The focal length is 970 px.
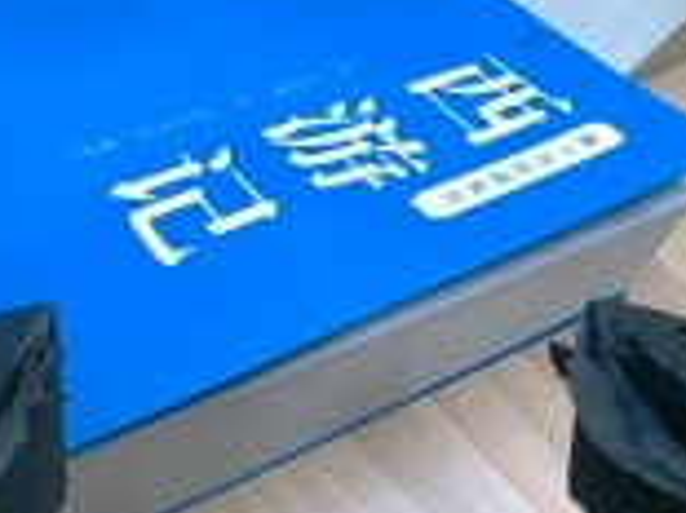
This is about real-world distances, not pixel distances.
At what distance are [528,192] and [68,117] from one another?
0.277 ft

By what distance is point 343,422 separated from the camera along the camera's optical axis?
0.178 meters

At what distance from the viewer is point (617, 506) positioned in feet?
0.296

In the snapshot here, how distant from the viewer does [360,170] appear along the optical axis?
0.176 meters

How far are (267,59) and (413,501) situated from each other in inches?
3.59

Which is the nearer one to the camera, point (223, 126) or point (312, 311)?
point (312, 311)

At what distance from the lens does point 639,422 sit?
0.302 feet

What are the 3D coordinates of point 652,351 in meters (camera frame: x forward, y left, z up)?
(0.092, -0.028, -0.009)

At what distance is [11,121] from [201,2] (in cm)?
5.4

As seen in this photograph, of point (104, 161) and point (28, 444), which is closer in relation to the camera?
point (28, 444)

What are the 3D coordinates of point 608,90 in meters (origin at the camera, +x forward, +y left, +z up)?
(0.200, -0.052, 0.033)

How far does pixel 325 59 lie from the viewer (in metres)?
0.198

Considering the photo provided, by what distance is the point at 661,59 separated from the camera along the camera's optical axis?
0.899 ft

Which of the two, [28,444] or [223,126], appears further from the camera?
[223,126]

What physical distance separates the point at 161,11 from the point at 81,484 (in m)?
0.106

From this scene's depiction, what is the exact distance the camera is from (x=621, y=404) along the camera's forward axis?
96 mm

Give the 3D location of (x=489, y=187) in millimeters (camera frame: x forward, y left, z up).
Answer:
(176, -25, 12)

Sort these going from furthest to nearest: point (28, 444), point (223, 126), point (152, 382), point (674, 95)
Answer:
point (674, 95), point (223, 126), point (152, 382), point (28, 444)

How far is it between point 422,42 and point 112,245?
8.7 cm

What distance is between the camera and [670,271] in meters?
0.231

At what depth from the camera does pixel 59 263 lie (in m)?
0.151

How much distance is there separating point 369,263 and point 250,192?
0.084ft

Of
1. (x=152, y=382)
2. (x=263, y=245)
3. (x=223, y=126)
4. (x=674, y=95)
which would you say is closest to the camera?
(x=152, y=382)
